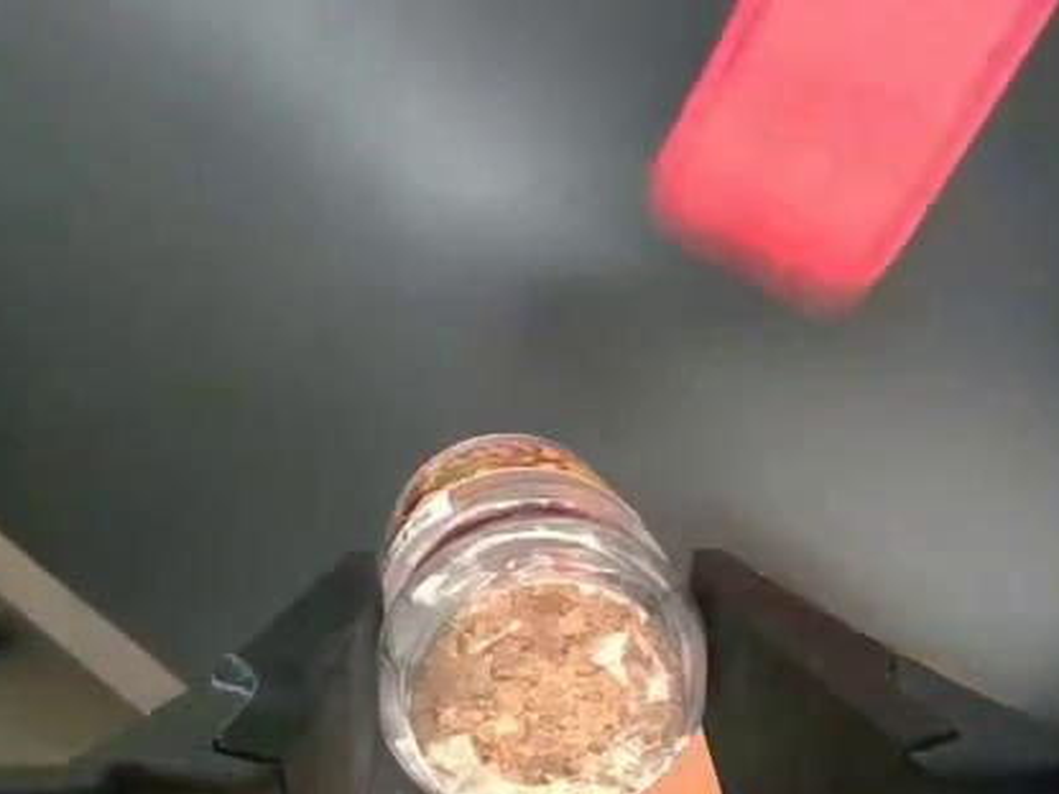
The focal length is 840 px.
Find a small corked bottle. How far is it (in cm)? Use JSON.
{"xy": [542, 639], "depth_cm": 8.9}
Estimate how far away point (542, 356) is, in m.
0.257
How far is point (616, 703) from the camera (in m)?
0.090
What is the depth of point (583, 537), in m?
0.093
